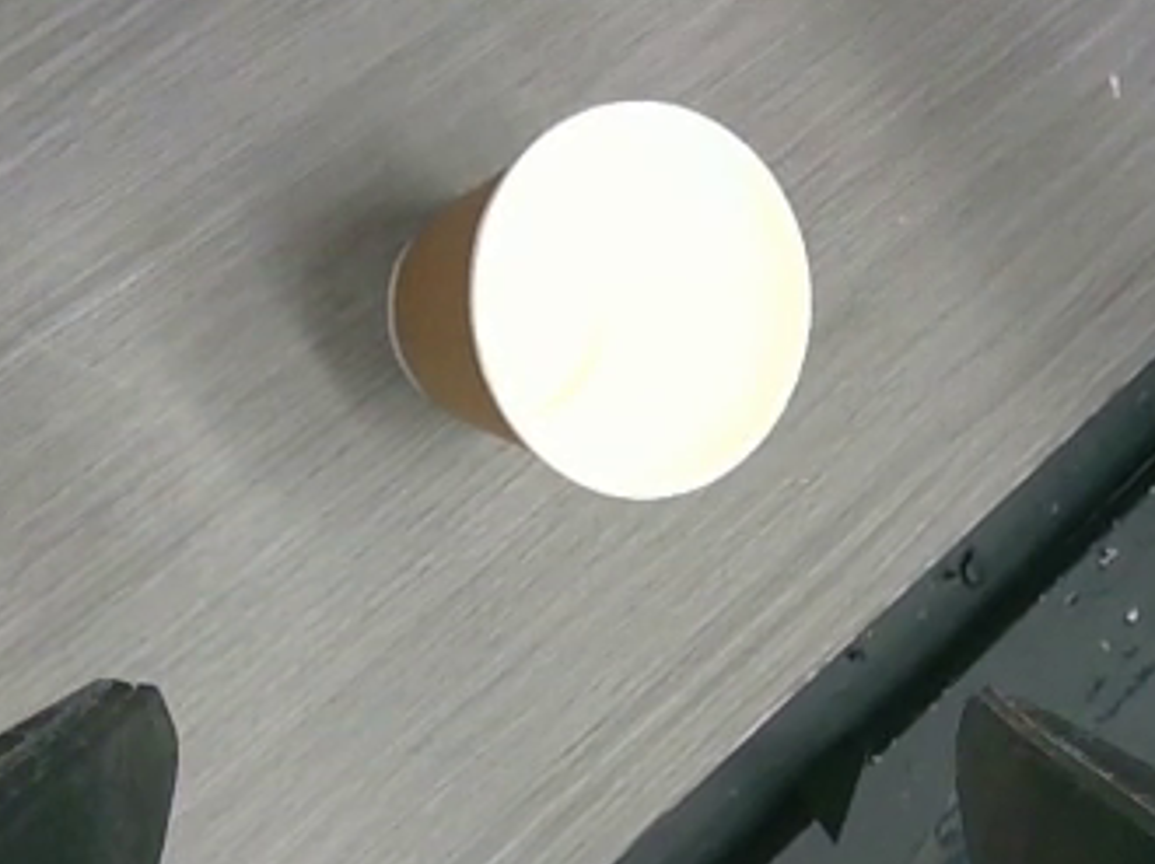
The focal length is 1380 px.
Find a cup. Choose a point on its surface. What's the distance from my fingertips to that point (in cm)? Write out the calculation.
Where the fingertips would meet: pixel (560, 711), depth ≈ 14.9 cm
Cup: pixel (607, 306), depth ≈ 30.4 cm
Forward = object depth - fingertip depth = 30.4 - 14.9 = 15.5 cm
Right of the fingertips ≈ 0.7 cm
Down from the fingertips ≈ -7.1 cm
Straight-line distance = √(forward² + right² + down²) = √(15.5² + 0.7² + (-7.1)²) = 17.1 cm
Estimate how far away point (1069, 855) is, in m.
0.116
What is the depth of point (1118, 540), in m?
0.523
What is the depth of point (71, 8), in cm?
33.1
